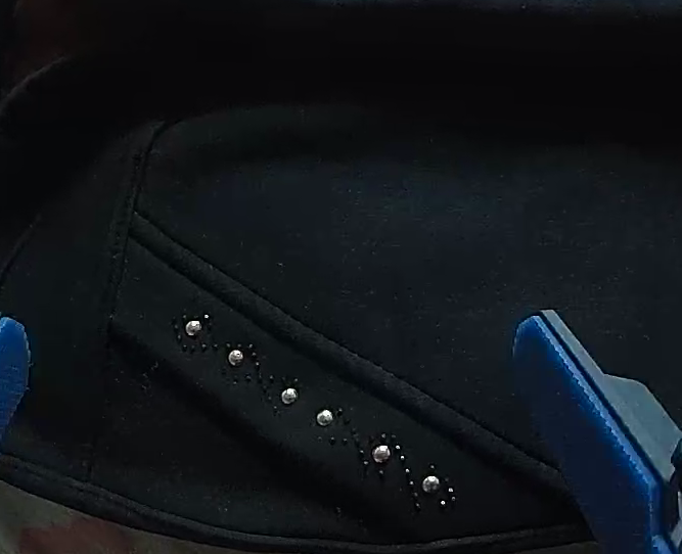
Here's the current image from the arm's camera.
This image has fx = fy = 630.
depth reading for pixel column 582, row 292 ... 6.1 inches.
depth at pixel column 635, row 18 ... 6.7 inches.
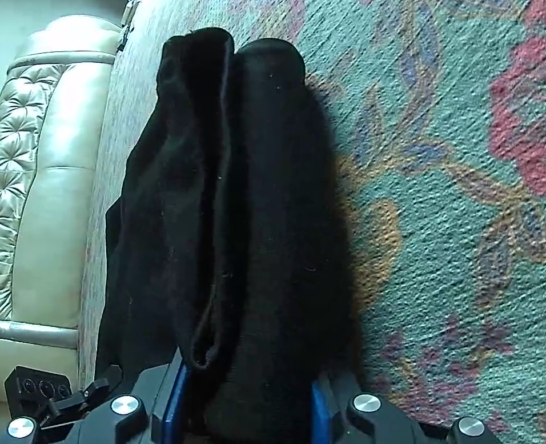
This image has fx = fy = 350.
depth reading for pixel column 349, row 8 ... 6.4 inches.
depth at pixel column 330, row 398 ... 3.4 inches.
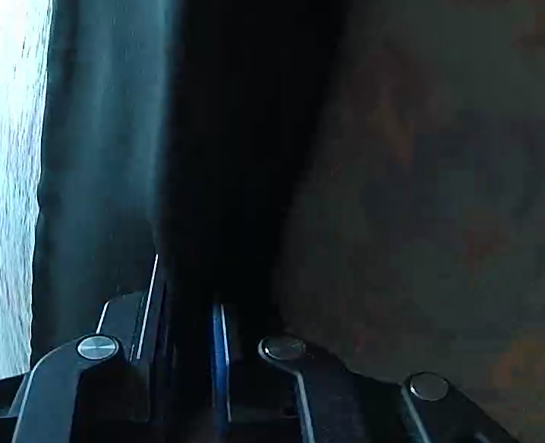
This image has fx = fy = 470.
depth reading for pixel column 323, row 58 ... 3.9 inches.
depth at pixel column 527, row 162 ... 3.0 inches.
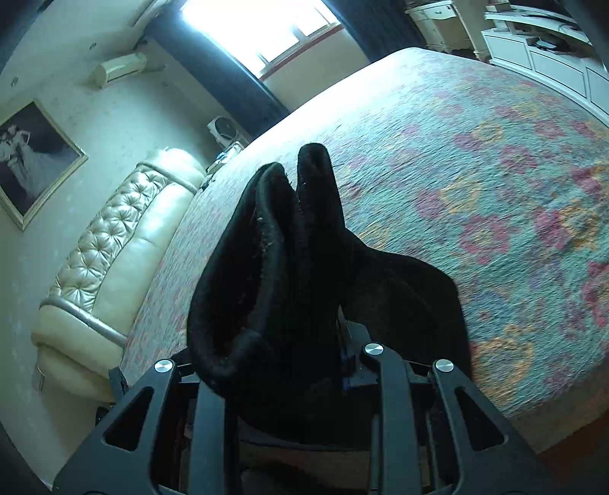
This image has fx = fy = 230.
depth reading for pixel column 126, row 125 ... 61.9 inches.
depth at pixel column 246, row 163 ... 45.7 inches.
